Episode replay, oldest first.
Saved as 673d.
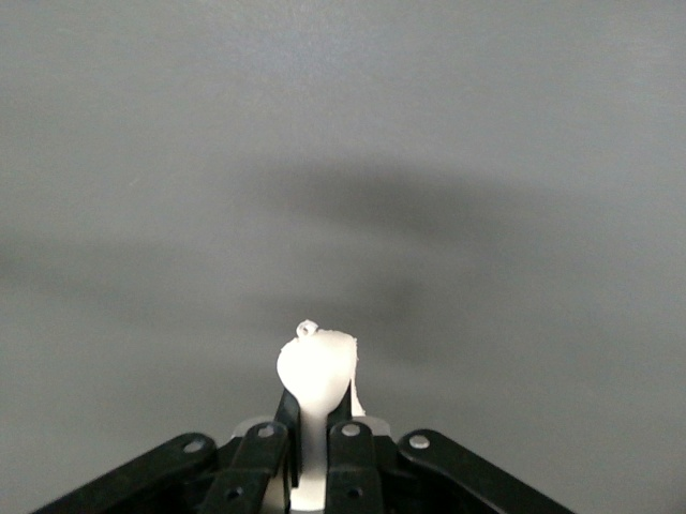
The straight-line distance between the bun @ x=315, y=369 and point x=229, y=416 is 8.9 inches.
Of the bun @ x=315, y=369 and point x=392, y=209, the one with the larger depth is point x=392, y=209.
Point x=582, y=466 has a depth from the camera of 14.4 inches.
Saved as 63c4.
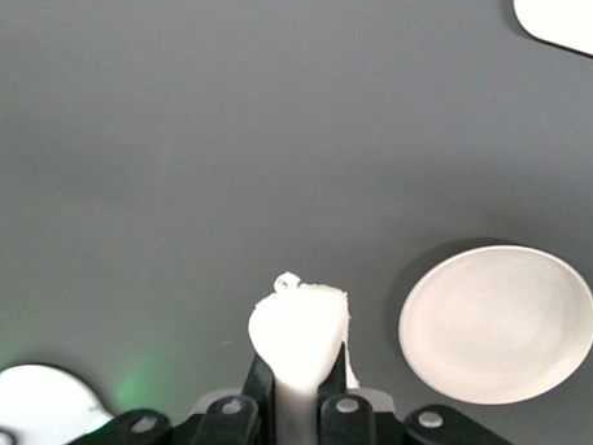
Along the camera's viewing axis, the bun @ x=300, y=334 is 5.8 inches out.
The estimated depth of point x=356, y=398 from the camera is 4.8 inches.
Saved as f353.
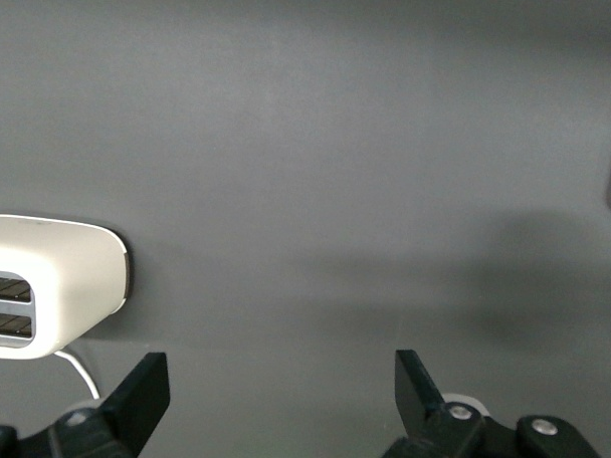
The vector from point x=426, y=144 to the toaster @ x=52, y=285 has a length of 18.9 inches.
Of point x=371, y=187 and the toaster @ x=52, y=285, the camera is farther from point x=371, y=187.
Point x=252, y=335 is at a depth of 23.0 inches.
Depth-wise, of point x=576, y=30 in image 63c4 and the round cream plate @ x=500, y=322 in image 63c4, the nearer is point x=576, y=30 in image 63c4.
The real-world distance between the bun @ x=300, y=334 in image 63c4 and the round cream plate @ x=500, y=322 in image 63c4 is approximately 17.4 inches.
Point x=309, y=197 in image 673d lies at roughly 10.4 inches from the camera.
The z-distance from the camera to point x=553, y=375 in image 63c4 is 20.6 inches.
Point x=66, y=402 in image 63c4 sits 25.0 inches from the camera.
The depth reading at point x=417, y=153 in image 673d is 10.0 inches.
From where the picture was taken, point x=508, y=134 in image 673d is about 9.9 inches away.
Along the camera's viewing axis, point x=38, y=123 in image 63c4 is 20.4 inches out.
